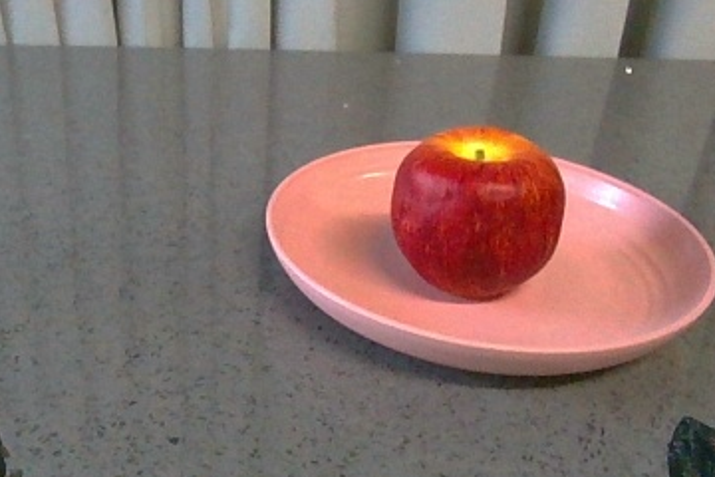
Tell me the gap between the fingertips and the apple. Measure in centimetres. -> 22.7 cm
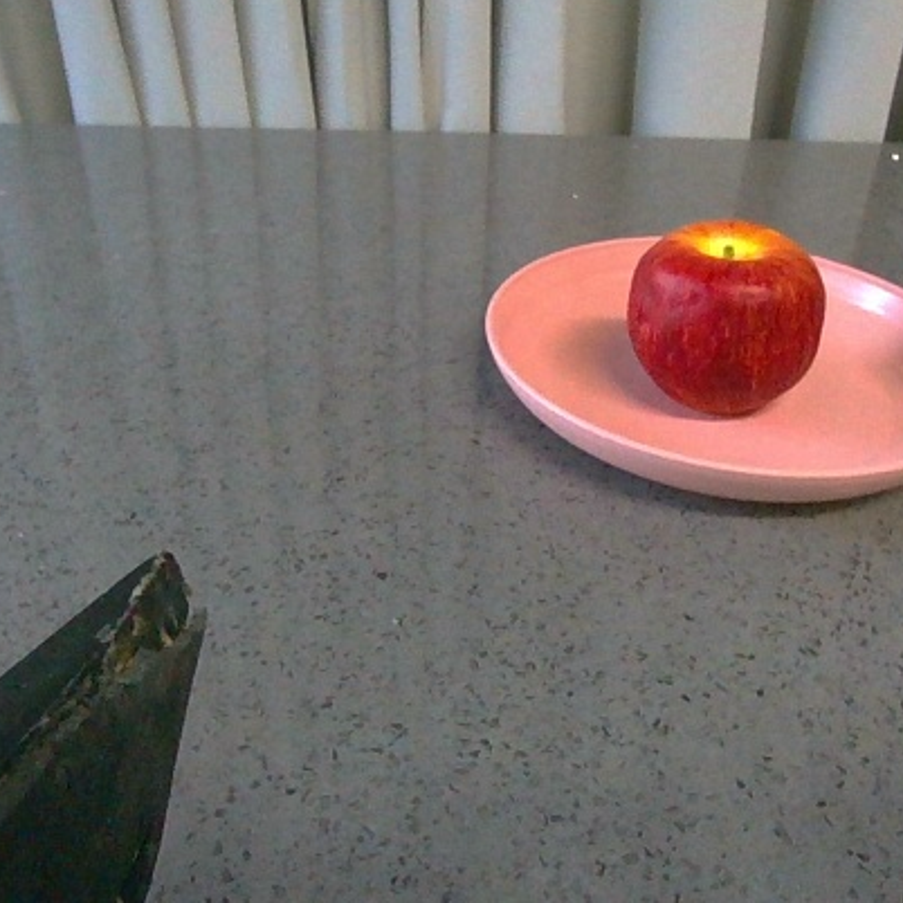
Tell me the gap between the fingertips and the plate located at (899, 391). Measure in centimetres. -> 30.1 cm
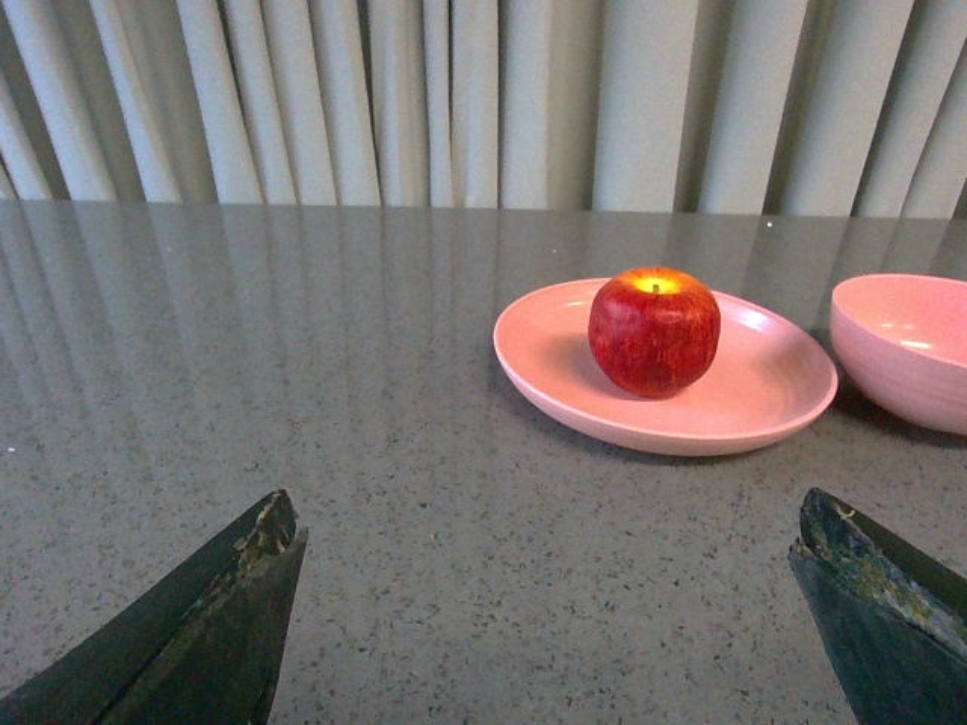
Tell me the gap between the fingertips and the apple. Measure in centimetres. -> 22.7 cm
